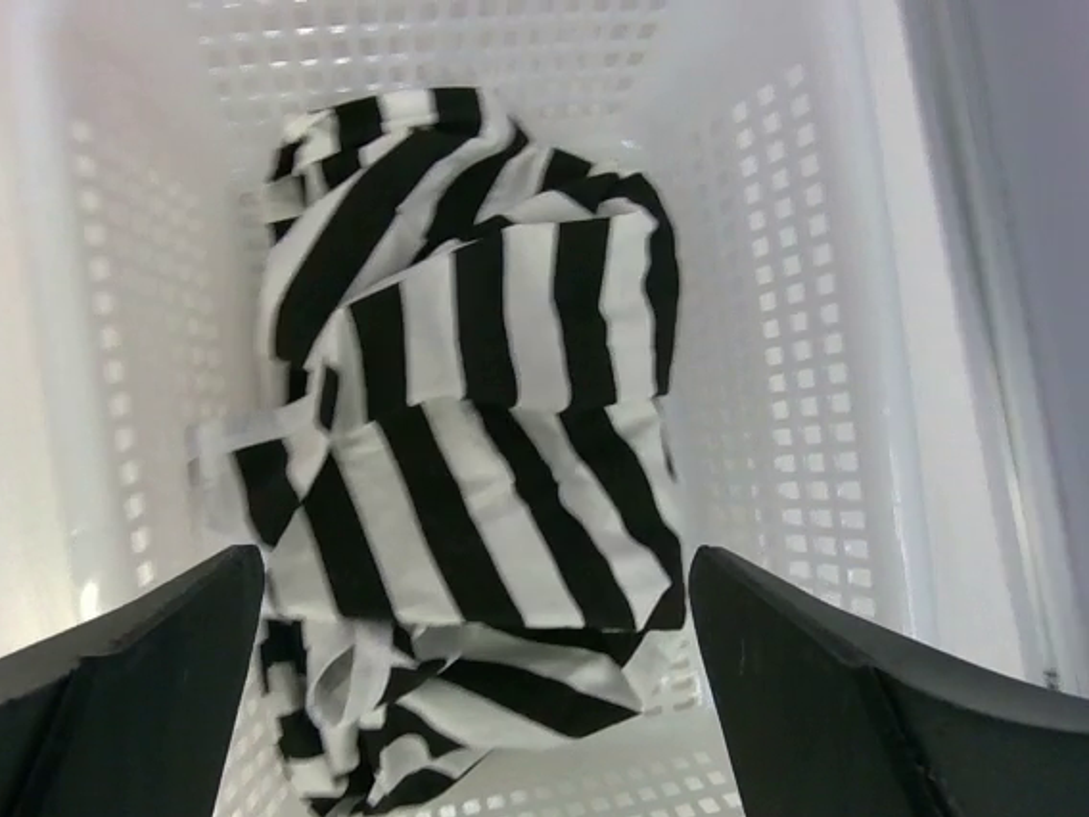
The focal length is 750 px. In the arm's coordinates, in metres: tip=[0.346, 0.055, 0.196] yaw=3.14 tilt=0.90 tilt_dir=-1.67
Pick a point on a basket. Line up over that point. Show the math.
Basket: at (785, 288)
Going straight down, the gripper lands at: (439, 532)
Offset right in the image ≈ 0.132 m
Offset up in the image ≈ 0.090 m
Image right, in the arm's axes = (cos(yaw), sin(yaw)) = (cos(3.14), sin(3.14)) = (-1.000, 0.002)
Image up, in the arm's axes = (-sin(yaw), cos(yaw)) = (-0.002, -1.000)
Move = offset right · image right + offset up · image up = 0.132 · (-1.000, 0.002) + 0.090 · (-0.002, -1.000) = (-0.132, -0.090) m
Target = tip + move = (0.346, 0.055) + (-0.132, -0.090) = (0.214, -0.035) m
Distance to move = √((-0.132)² + (-0.090)²) = 0.160 m
Lined up before moving (within 0.02 m)? 0.160 ≥ 0.02, so no
